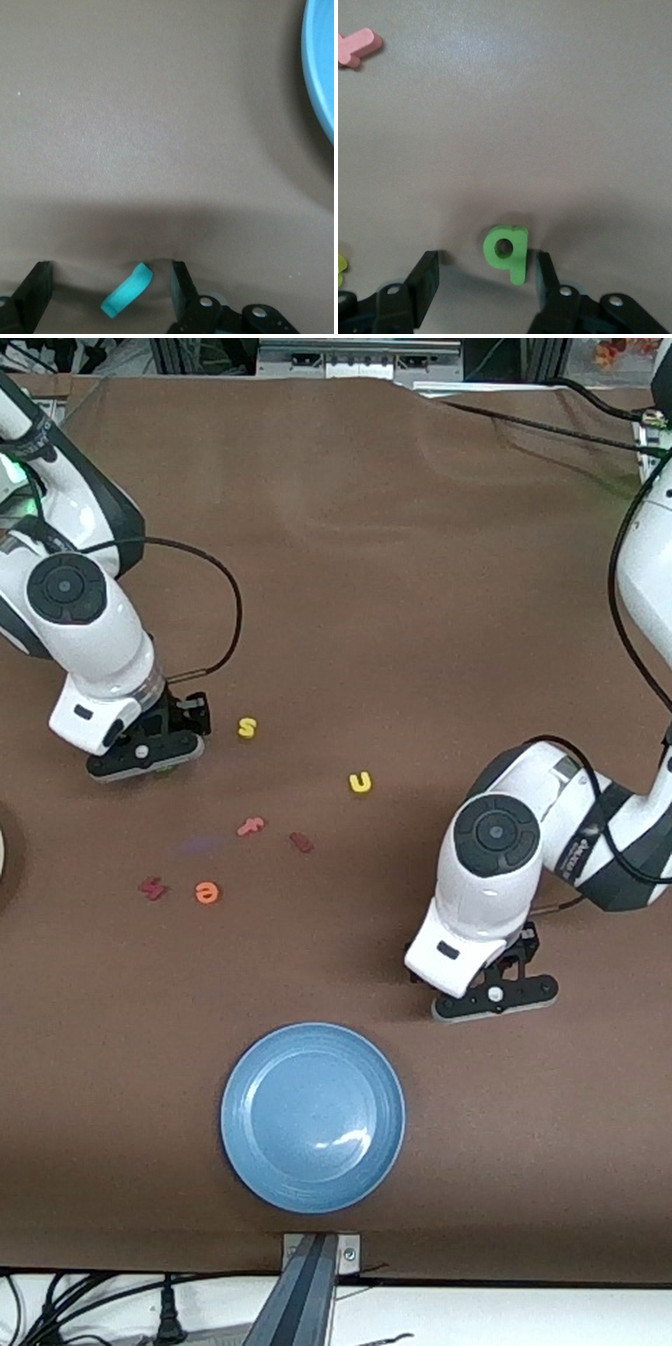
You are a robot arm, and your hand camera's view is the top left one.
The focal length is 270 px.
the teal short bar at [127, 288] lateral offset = right: 1cm
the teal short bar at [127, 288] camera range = 14cm
